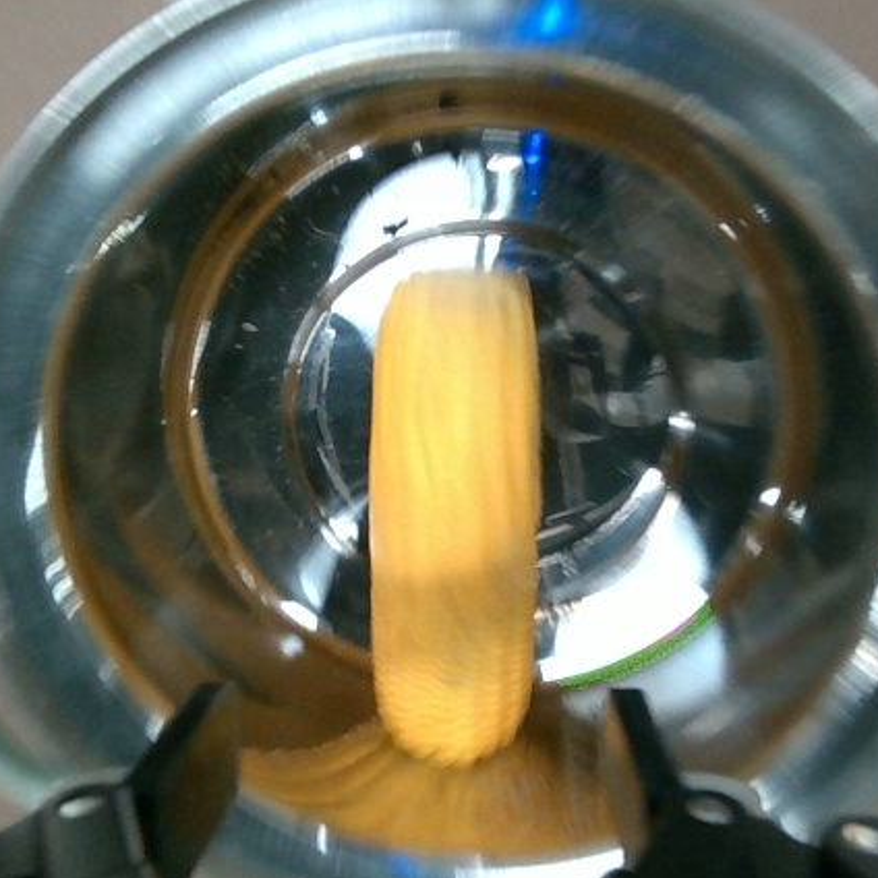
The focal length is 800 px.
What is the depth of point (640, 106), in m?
0.22
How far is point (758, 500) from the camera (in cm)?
26.7
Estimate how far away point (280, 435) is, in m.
0.28
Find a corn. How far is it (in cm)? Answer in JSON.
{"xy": [454, 456], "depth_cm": 20.3}
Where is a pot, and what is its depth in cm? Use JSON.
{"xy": [794, 417], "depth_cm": 25.6}
